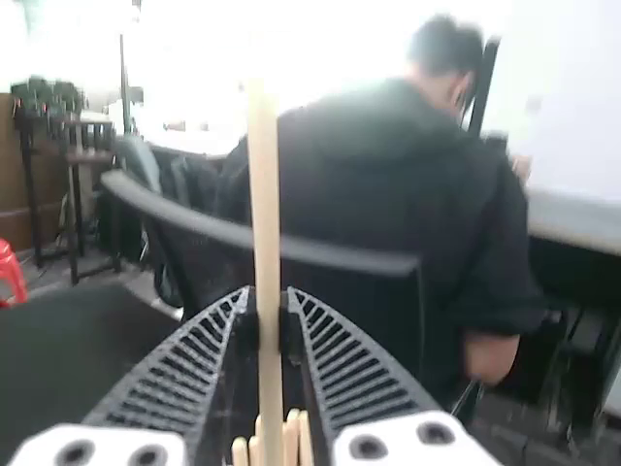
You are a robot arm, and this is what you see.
* **more distant: point (55, 40) or point (620, 148):** Point (55, 40)
* **sensor-to-point (601, 82) distance:** 151 cm
* **distance camera to point (105, 240):** 208 cm
* **point (58, 248) camera range:** 211 cm
* **camera depth of point (387, 219):** 51 cm
* **distance camera to point (85, 304):** 60 cm
